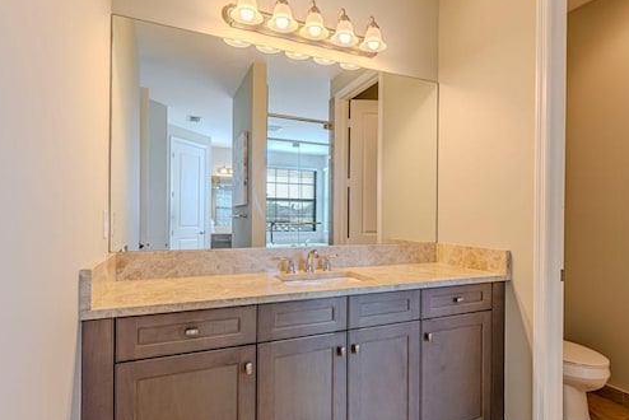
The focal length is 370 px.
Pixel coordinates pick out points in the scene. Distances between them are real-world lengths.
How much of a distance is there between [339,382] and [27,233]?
1.22m

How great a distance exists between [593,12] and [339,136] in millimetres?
2000

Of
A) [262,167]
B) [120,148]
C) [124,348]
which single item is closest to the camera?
[124,348]

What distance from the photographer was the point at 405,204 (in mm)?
2433

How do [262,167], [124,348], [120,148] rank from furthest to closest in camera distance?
[262,167] → [120,148] → [124,348]

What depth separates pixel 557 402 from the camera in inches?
65.5

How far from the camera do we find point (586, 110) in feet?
8.25

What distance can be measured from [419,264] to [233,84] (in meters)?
1.54

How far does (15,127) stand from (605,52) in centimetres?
316

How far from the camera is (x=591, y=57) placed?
248 centimetres

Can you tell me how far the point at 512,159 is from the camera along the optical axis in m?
1.85

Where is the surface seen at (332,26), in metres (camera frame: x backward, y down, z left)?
(-2.15, -1.06, -0.11)

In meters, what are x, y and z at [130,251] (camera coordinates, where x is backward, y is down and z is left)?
(-1.77, 0.19, 0.85)

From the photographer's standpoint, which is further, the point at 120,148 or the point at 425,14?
the point at 425,14

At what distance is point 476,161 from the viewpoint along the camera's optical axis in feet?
6.84

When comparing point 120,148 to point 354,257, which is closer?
point 120,148

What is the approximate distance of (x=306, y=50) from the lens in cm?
208

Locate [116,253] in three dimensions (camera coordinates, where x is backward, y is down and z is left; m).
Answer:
(-1.70, 0.20, 0.87)

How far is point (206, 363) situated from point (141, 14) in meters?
1.56

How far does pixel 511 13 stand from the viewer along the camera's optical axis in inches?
74.2

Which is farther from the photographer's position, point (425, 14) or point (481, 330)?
point (425, 14)

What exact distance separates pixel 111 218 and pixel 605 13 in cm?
323

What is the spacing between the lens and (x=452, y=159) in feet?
7.43
